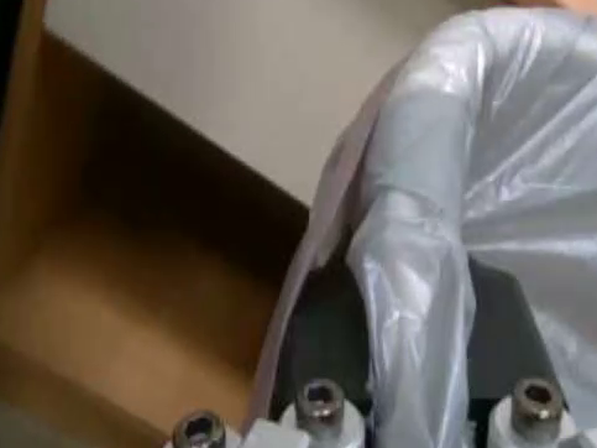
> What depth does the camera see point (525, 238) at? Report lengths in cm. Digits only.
14.3
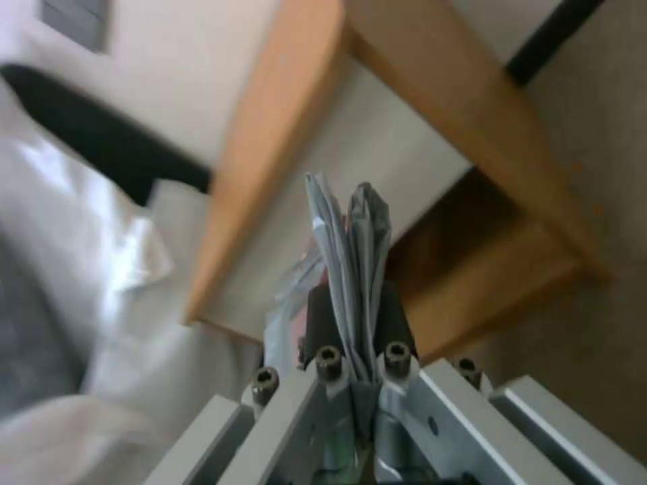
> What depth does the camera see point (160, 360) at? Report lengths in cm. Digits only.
49.2
